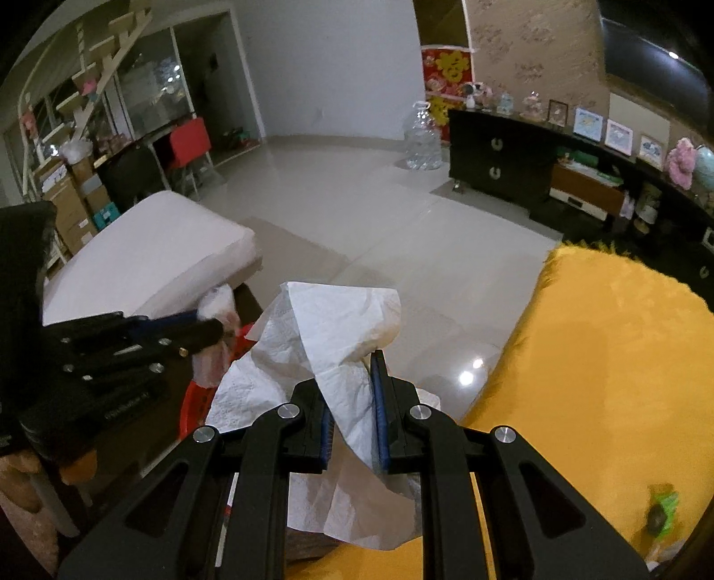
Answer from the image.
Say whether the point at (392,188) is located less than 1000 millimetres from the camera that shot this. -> no
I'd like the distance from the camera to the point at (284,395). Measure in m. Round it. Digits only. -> 0.13
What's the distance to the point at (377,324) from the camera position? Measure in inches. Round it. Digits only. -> 5
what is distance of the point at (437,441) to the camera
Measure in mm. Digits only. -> 63
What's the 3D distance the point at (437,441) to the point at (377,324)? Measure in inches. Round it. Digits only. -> 3
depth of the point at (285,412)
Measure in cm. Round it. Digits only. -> 8
